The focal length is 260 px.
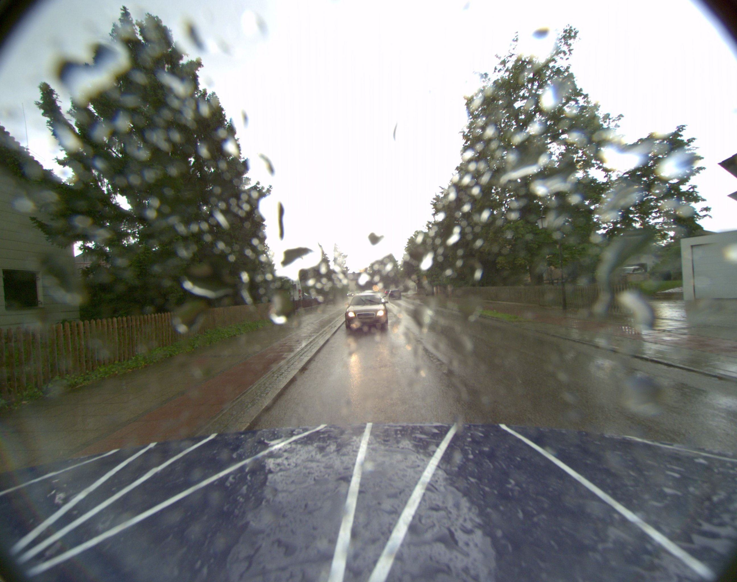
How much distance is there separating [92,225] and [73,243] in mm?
1196

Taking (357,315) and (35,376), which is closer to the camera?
(35,376)

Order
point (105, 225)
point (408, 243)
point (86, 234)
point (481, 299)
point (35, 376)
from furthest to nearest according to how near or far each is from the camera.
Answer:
point (408, 243)
point (481, 299)
point (105, 225)
point (86, 234)
point (35, 376)

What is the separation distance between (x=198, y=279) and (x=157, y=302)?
5.10 m

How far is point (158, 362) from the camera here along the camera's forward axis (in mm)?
5916

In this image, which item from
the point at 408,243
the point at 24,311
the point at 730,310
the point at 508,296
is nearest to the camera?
the point at 24,311

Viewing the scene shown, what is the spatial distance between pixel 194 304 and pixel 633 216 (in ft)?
70.4

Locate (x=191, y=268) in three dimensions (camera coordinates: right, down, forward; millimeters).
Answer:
(-5436, -775, 7868)

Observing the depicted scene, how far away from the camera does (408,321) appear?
12888 mm

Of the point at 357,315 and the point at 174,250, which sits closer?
the point at 174,250

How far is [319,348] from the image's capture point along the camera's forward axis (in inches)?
284

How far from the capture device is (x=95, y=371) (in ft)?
15.5

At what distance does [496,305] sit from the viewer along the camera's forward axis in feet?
54.5

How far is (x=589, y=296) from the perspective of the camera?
10.3 m

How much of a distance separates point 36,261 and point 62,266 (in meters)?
0.70

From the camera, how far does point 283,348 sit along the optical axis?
7.36m

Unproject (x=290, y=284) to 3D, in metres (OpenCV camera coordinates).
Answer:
(-4.79, -0.56, 15.64)

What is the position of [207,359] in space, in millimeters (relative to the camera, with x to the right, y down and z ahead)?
(-4819, 1937, 7656)

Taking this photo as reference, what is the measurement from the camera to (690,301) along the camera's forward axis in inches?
422

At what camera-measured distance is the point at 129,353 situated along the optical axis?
5.37 m

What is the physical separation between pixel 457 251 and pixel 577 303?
35.7 feet

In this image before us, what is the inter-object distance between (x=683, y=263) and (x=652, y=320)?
198 inches
